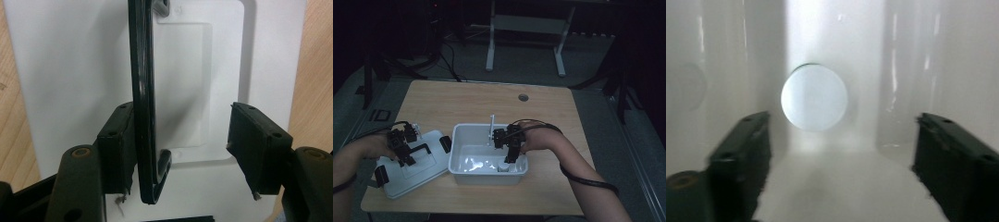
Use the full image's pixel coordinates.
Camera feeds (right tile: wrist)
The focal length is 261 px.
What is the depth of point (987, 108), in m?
0.228
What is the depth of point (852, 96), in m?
0.220
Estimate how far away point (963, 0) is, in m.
0.205
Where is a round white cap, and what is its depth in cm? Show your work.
Position in the image: (813, 98)
Edge pixels: (815, 64), (815, 131)
Span in pixels = 131 - 64 = 67 px
True span ≈ 4.3 cm
Depth = focal length · true span / span in pixels = 261 · 4.3 / 67 = 16.8 cm
